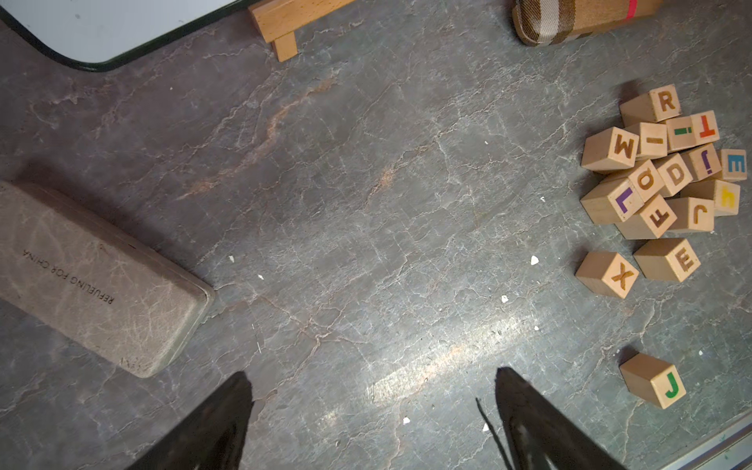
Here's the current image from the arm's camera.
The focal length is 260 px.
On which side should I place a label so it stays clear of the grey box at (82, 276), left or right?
right
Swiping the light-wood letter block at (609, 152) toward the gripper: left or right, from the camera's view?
left
